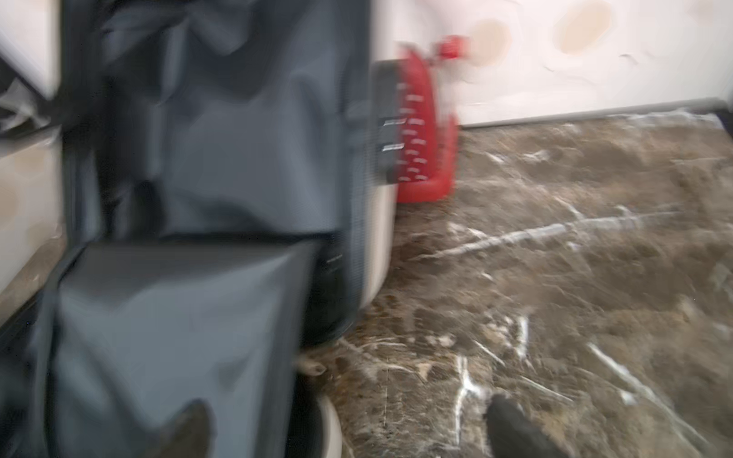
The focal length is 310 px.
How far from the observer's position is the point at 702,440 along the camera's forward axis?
0.778 feet

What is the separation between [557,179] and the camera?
0.40 metres

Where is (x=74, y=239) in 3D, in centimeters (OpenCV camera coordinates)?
(-22.8, 0.8, 22.4)

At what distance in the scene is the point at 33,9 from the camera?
502 mm

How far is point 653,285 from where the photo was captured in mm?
306

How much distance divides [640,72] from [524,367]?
0.40m

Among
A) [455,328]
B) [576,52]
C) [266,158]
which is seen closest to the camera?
[266,158]

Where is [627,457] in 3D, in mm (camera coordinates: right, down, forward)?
(197, 162, 239)

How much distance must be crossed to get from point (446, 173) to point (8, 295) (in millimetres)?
779

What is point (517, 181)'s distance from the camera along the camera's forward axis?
0.41 m

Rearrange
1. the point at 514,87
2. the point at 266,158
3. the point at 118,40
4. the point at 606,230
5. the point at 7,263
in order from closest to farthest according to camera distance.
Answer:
the point at 266,158 → the point at 118,40 → the point at 606,230 → the point at 514,87 → the point at 7,263

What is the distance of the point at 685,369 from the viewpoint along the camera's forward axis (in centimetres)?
26.4

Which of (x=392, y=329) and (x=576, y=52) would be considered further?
(x=576, y=52)

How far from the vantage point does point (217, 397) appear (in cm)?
16.4

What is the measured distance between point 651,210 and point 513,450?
386 millimetres

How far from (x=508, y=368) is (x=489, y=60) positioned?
38.2 centimetres

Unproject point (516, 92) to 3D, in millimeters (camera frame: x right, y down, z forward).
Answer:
(221, -189, 477)

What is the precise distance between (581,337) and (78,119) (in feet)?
1.52

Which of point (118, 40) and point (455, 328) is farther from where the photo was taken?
point (455, 328)

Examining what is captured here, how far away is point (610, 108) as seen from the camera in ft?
1.54

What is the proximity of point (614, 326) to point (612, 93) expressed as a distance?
0.33 m

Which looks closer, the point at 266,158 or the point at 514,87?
the point at 266,158

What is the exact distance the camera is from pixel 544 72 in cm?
45.2
